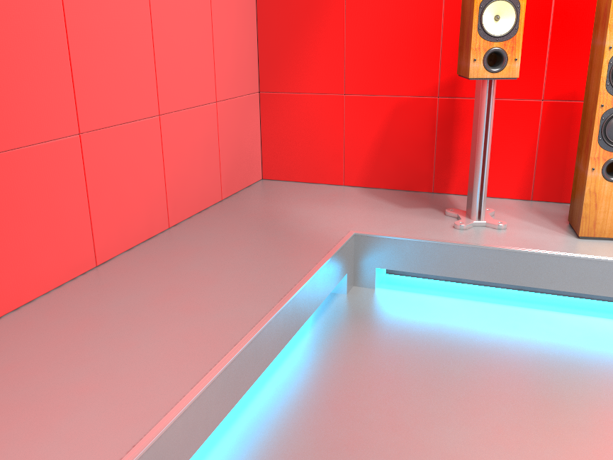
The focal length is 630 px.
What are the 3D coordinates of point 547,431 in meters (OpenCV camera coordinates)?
(0.69, 0.58, 1.79)

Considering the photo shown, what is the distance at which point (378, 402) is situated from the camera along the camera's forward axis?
6.34ft

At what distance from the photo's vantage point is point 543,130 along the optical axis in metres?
3.08

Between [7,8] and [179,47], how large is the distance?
948 mm

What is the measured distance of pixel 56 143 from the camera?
212 cm

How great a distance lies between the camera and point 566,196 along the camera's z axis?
3.13 meters

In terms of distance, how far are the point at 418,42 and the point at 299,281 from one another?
157cm

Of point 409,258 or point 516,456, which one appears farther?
point 409,258

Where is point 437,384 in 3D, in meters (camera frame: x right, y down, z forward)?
(0.43, 0.50, 2.03)

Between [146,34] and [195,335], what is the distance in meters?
1.33

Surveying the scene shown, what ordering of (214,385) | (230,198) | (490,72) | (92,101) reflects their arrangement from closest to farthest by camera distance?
(214,385)
(92,101)
(490,72)
(230,198)

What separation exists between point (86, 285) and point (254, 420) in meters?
0.80

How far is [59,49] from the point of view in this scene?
209 cm

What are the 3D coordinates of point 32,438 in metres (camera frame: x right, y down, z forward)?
(-0.60, 0.46, 1.38)

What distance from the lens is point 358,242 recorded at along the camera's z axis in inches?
108

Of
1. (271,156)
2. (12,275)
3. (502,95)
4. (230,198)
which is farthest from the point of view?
(271,156)

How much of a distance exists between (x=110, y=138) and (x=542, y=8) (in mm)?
2027

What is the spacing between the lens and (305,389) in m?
2.01

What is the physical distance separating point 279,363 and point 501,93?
1803 millimetres

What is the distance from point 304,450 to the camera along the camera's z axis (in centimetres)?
172

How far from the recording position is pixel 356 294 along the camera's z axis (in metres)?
2.72

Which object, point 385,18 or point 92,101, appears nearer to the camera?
point 92,101

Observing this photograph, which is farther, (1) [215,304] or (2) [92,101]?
(2) [92,101]
